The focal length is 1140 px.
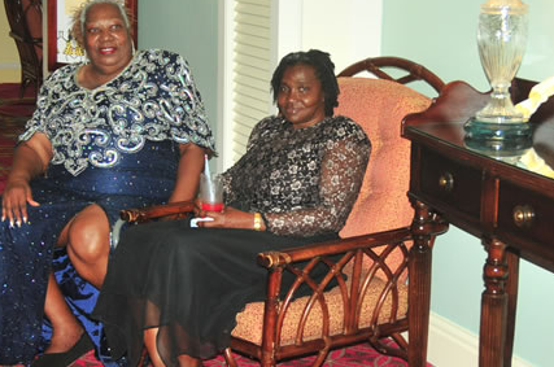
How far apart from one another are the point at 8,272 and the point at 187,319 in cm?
83

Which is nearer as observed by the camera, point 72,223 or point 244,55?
point 72,223

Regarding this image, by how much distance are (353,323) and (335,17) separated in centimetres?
129

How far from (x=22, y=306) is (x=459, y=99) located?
166cm

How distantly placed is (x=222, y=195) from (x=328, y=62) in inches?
22.3

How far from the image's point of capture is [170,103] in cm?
404

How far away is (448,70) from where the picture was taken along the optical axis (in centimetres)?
387

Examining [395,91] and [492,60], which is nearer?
[492,60]

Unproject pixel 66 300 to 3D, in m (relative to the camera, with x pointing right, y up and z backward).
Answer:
(-0.74, -0.41, -4.05)

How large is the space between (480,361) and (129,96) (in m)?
1.64

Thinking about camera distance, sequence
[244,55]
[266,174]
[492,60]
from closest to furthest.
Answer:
[492,60]
[266,174]
[244,55]

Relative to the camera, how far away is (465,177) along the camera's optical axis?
2.96 m

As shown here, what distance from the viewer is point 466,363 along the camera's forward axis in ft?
12.8

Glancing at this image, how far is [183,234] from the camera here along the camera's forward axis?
340cm

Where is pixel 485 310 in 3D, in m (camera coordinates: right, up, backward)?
(0.55, -0.33, -2.98)

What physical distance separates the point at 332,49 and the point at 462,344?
3.91 feet

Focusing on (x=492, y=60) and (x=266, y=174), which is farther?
(x=266, y=174)

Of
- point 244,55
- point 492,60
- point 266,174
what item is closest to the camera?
point 492,60

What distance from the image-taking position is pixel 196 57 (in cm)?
547

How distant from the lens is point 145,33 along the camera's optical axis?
20.0 feet

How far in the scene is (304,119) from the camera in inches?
145

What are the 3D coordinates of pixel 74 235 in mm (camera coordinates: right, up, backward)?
(-670, -171, -3783)

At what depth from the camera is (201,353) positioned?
338cm
